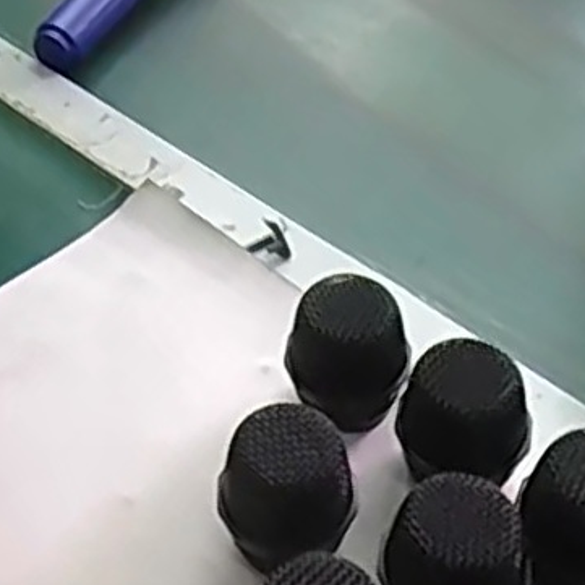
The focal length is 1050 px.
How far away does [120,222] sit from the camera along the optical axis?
20.44 inches

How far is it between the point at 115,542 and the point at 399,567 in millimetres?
108

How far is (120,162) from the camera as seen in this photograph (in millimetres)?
552

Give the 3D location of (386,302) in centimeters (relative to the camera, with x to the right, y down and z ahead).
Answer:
(3.6, 0.4, 40.8)

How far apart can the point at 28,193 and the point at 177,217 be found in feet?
0.271

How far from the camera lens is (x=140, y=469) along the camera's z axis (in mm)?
419

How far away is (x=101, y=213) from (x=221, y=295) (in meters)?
0.087

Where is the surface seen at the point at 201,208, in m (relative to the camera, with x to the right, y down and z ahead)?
(-0.046, -0.043, 0.527)

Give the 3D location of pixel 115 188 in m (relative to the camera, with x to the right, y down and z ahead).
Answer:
(-0.092, -0.054, 0.542)

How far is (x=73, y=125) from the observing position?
56.5cm

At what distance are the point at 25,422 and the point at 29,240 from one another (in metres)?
0.114

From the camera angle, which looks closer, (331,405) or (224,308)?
(331,405)

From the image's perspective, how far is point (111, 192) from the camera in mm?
540

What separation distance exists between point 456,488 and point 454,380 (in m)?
0.045

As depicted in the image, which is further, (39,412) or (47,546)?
(39,412)

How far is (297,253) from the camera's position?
501mm

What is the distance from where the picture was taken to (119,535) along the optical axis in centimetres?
39.9

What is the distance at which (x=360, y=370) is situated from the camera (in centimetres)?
41.1

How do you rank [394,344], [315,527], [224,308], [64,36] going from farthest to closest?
[64,36]
[224,308]
[394,344]
[315,527]

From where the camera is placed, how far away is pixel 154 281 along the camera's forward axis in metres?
0.495

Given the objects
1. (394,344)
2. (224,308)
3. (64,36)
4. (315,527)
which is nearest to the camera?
(315,527)

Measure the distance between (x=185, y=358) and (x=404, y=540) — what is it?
14.1 cm

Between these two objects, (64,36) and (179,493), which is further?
(64,36)
